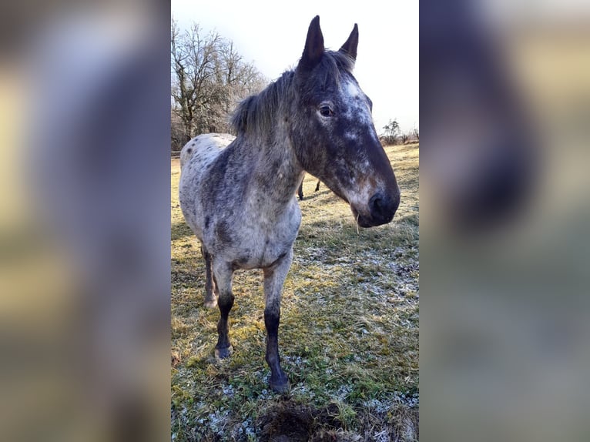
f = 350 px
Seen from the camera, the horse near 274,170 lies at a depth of 182 centimetres.
